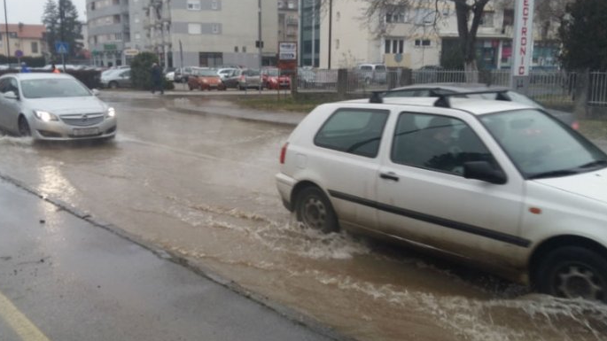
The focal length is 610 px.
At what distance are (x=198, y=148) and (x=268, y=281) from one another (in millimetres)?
8684

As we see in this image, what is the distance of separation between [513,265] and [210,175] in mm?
6550

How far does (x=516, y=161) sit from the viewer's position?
15.9ft

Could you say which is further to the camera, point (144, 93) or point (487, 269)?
point (144, 93)

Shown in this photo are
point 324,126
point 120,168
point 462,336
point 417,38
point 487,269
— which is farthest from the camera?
point 417,38

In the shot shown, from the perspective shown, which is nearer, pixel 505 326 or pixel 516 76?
pixel 505 326

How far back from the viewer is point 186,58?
7577 cm

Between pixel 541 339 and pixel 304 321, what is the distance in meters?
1.64

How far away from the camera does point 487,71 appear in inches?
846

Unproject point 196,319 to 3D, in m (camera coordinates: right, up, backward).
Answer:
(-0.78, -1.08, -4.41)

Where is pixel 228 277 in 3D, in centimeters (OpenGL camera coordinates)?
(-67, -96, -544)

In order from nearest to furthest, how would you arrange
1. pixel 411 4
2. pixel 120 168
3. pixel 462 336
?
pixel 462 336 < pixel 120 168 < pixel 411 4

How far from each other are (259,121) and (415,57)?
46793mm

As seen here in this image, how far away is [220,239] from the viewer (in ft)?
21.8

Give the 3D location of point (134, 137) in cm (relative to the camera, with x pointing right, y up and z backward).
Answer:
(-431, 83, -1544)

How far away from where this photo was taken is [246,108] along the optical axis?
80.2 ft

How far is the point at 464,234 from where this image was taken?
5.00 m

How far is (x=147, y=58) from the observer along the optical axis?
37839 mm

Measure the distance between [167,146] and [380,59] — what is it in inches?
1998

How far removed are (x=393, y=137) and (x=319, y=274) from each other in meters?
1.43

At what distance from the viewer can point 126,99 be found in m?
30.5

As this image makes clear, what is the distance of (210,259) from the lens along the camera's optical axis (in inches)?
236

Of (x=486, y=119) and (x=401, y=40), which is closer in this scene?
(x=486, y=119)
